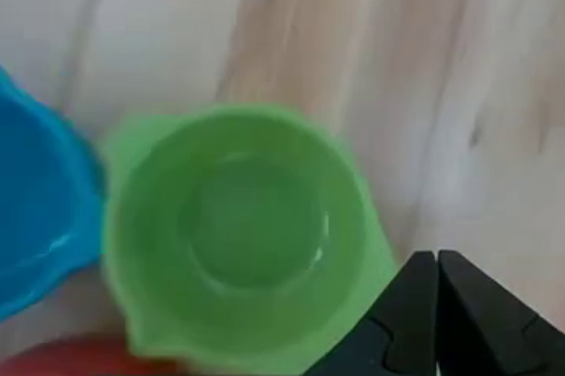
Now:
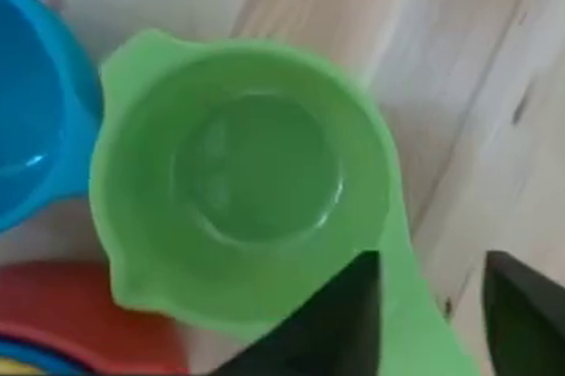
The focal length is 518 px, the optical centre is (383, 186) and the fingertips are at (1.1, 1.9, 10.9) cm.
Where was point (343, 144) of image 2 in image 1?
[320, 188]
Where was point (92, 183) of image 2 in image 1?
[102, 242]
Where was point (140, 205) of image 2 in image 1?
[144, 263]
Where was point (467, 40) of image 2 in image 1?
[416, 82]
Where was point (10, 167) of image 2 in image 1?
[27, 255]
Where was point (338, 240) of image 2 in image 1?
[337, 271]
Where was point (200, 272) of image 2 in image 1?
[206, 317]
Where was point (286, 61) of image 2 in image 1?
[257, 117]
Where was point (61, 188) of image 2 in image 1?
[75, 261]
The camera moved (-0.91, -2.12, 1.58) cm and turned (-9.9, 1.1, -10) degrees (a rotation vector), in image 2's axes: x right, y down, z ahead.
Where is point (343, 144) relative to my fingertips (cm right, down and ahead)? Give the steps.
Match in image 1: (320, 188)
Lens distortion: small
Corrected for the turn = (320, 188) rotated by (9.9, -1.1, 10) degrees = (317, 86)
Shift in y = 86 - 144 = -58 px
Pixels from centre = 86 - 186 = -100 px
Depth = (focal length × move down - pixels from centre × move ahead) / shift = (518 × (-2.12) - (-100) × 1.58) / (-58) = (-1098.16 - (-158)) / (-58) = -940.16 / (-58) = 16.2 cm
Right of the camera = (x - centre x) × depth / focal length = (343 - 383) × 16.2 / 518 = -1.3 cm
Down from the camera = (y - centre y) × depth / focal length = (144 - 186) × 16.2 / 518 = -1.3 cm
Offset = (right, down, depth) - fingertips = (-1.3, -1.3, 16.2) - (1.1, 1.9, 10.9) = (-2.4, -3.2, 5.3) cm
Between the fingers? no
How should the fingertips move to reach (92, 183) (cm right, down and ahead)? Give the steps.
Match in image 1: (102, 242)
Lens distortion: small
Corrected for the turn = (102, 242) rotated by (9.9, -1.1, 10) degrees = (90, 101)
Shift in y = 101 - 183 = -82 px
Pixels from centre = 101 - 186 = -85 px
Depth = (focal length × move down - pixels from centre × move ahead) / shift = (518 × (-2.12) - (-85) × 1.58) / (-82) = (-1098.16 - (-134.3)) / (-82) = -963.86 / (-82) = 11.8 cm
Right of the camera = (x - centre x) × depth / focal length = (92 - 383) × 11.8 / 518 = -6.6 cm
Down from the camera = (y - centre y) × depth / focal length = (183 - 186) × 11.8 / 518 = -0.1 cm
Offset = (right, down, depth) - fingertips = (-6.6, -0.1, 11.8) - (1.1, 1.9, 10.9) = (-7.7, -2.0, 0.9) cm
Between the fingers? no
